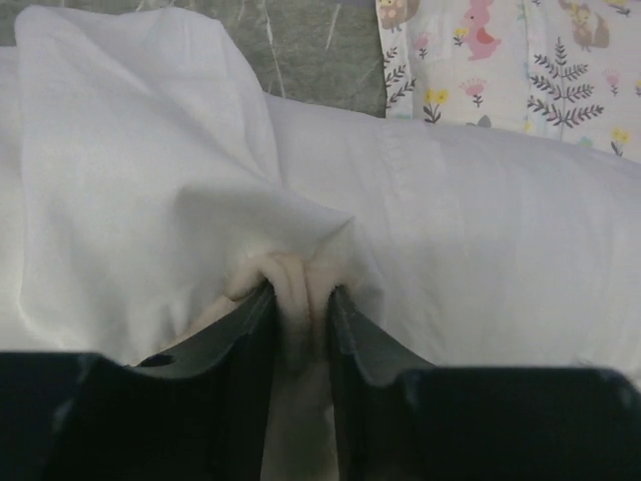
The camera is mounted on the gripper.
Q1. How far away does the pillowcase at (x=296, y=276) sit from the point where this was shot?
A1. The pillowcase at (x=296, y=276) lies at roughly 5.2 in from the camera.

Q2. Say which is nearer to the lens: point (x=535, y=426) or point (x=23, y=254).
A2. Between point (x=535, y=426) and point (x=23, y=254), the lens is nearest to point (x=535, y=426).

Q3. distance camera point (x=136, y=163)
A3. Point (x=136, y=163) appears at a camera distance of 5.1 in.

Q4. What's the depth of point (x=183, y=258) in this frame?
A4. The camera's distance to point (x=183, y=258) comes out to 5.2 in.

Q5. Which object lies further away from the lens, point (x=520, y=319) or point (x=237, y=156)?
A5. Of the two, point (x=520, y=319) and point (x=237, y=156), the farther is point (x=520, y=319).

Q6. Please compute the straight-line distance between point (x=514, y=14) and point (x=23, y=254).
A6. Point (x=514, y=14) and point (x=23, y=254) are 18.7 in apart.

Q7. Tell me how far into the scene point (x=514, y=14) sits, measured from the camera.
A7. The z-distance from the camera to point (x=514, y=14) is 15.9 in.

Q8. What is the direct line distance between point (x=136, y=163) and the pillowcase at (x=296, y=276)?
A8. The direct distance between point (x=136, y=163) and the pillowcase at (x=296, y=276) works out to 2.6 in.

